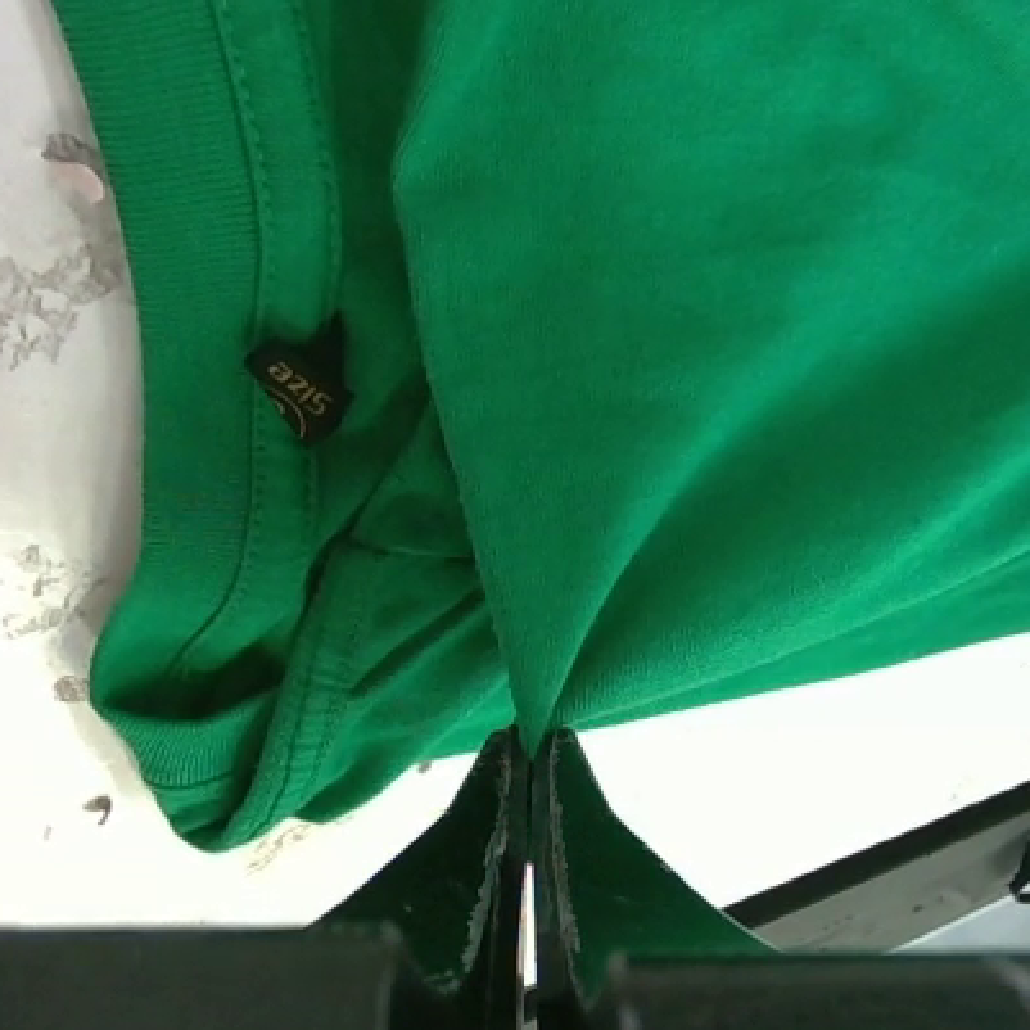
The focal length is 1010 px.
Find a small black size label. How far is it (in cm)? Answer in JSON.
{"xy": [301, 373], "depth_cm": 14.2}
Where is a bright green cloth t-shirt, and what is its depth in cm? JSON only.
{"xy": [774, 345], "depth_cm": 16.6}
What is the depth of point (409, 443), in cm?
16.0
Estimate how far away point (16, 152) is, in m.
0.11
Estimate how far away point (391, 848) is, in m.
0.26
